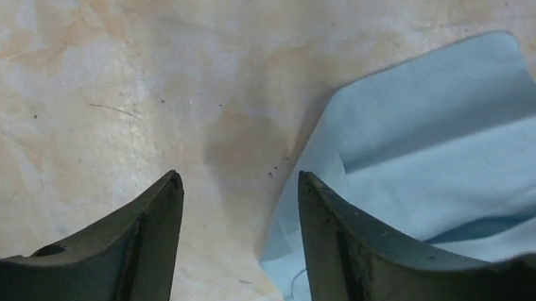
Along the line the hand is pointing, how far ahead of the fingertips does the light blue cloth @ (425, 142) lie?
1.7cm

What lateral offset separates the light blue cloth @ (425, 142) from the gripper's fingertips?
right 7.8cm

